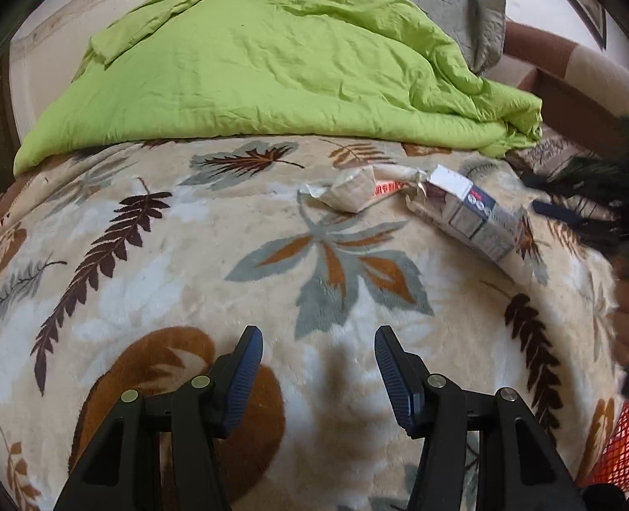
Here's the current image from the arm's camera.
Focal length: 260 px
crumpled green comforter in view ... YES.
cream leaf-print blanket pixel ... (188,280)
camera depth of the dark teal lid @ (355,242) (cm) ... No dark teal lid visible.
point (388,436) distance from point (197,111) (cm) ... 44.5
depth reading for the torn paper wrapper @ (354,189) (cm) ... 21.5
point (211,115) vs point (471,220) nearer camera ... point (471,220)
